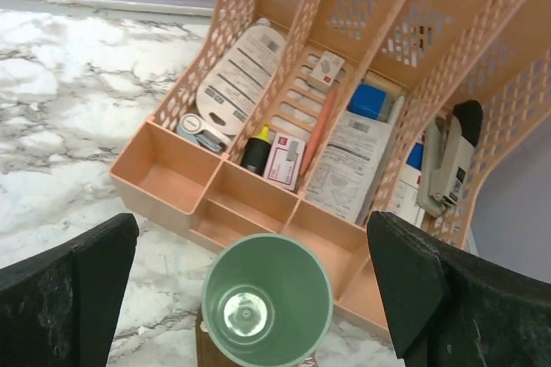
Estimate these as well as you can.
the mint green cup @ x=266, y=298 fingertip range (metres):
0.251
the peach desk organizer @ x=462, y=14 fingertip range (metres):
0.390
